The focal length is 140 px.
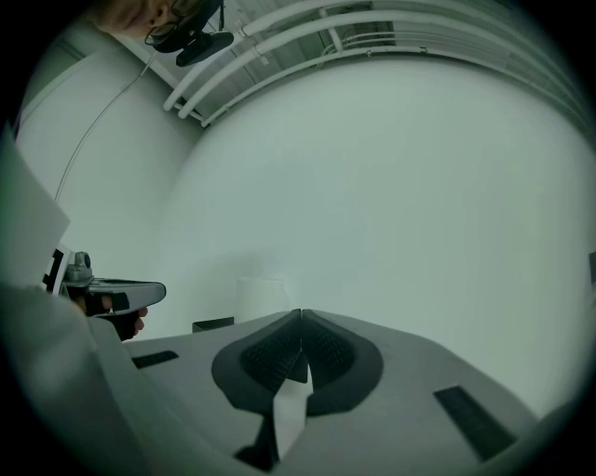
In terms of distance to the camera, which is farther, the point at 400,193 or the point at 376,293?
the point at 400,193

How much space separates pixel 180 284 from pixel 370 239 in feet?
1.909

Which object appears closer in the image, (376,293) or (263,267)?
(376,293)

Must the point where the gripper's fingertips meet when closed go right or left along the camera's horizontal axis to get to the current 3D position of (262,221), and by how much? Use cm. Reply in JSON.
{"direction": "left", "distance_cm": 7.8}

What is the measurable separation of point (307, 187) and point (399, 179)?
182mm

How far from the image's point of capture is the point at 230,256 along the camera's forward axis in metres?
0.322

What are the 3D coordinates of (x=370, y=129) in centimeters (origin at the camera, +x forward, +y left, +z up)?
(28.2, -17.8, 27.0)

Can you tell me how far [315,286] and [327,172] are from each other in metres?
0.233

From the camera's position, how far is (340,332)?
65mm

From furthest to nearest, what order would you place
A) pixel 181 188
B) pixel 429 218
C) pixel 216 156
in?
pixel 181 188, pixel 216 156, pixel 429 218

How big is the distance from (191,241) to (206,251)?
0.433 ft

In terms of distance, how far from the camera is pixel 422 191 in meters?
0.194

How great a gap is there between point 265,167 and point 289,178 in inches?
4.35

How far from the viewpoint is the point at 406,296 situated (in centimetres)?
16.1

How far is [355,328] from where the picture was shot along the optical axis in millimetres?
67

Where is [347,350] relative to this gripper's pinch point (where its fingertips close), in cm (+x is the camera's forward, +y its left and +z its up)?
(-5.0, -3.1, -0.4)

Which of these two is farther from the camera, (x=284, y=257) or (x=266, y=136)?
(x=266, y=136)

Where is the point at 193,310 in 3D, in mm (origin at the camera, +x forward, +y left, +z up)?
(322, 307, -216)

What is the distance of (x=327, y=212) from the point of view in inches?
10.04

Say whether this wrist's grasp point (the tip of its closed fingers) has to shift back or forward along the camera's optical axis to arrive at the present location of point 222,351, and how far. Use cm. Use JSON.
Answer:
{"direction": "back", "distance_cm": 6.0}

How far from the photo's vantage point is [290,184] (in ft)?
1.044

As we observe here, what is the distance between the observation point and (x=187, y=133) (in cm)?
108.6

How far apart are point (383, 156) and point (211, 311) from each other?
1.737 ft

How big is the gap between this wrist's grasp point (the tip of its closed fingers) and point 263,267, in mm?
178

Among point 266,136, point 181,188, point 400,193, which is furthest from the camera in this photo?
point 181,188

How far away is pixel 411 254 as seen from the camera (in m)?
0.176

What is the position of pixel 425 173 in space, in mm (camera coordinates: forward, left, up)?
(199, -237, 119)
